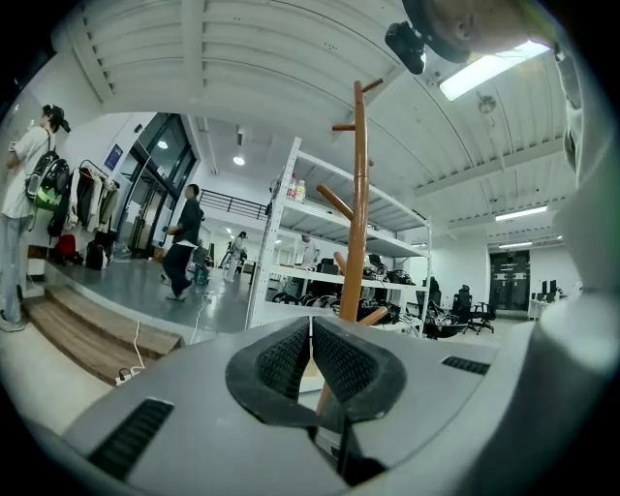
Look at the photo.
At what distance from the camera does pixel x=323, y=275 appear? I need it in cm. I'd say 92.5 cm.
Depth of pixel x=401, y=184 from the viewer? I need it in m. Around 2.408 m.
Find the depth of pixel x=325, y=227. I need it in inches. Looks like 48.5 in.
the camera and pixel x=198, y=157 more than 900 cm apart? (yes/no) No.
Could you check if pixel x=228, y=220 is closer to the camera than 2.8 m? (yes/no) No.
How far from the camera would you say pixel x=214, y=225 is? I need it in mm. 5978 mm.
